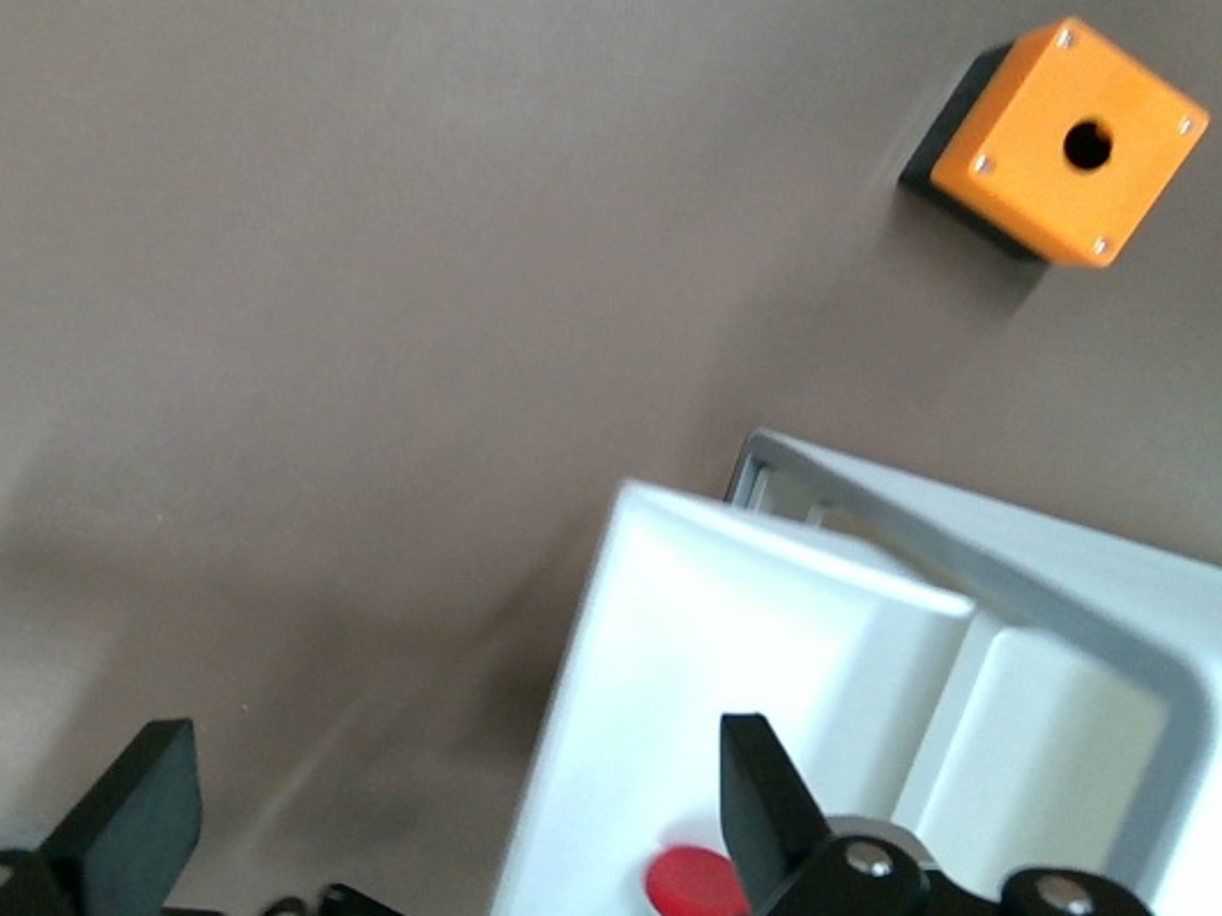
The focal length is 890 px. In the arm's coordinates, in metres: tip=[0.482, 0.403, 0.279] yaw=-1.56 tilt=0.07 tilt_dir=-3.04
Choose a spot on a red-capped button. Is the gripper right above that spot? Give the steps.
Red-capped button: at (691, 887)
Where the gripper would land: (484, 424)
Offset right in the image ≈ 0.073 m
Offset up in the image ≈ -0.137 m
Image right, in the arm's axes = (cos(yaw), sin(yaw)) = (cos(-1.56), sin(-1.56)) = (0.011, -1.000)
Image up, in the arm's axes = (-sin(yaw), cos(yaw)) = (1.000, 0.011)
Move = offset right · image right + offset up · image up = 0.073 · (0.011, -1.000) + (-0.137) · (1.000, 0.011) = (-0.136, -0.075) m
Goal = tip + move = (0.482, 0.403) + (-0.136, -0.075) = (0.346, 0.328) m
Distance to move = √((-0.136)² + (-0.075)²) = 0.155 m
Lined up (within 0.02 m)? 0.155 ≥ 0.02, so no
